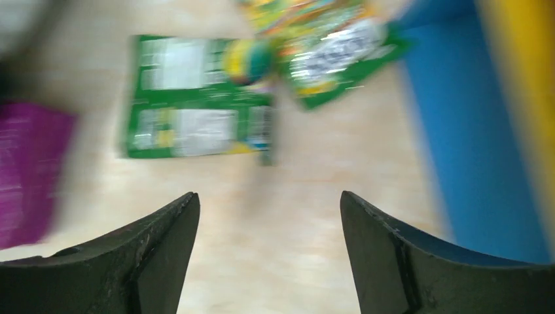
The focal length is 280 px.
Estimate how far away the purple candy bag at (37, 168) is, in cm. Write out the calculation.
True size ≈ 13.0 cm
Opposite edges: (37, 105), (37, 241)
Size in the image = 241 - 105 = 136 px
Depth = focal length * true size / size in the image = 280 * 13.0 / 136 = 26.8 cm
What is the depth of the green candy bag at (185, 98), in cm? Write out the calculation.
True size ≈ 15.2 cm
Opposite edges: (132, 96), (271, 102)
Size in the image = sqrt((271 - 132)^2 + (102 - 96)^2) = 139 px
Depth = focal length * true size / size in the image = 280 * 15.2 / 139 = 30.6 cm
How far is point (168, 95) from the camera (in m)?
0.30
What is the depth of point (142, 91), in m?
0.30
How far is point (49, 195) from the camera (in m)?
0.28
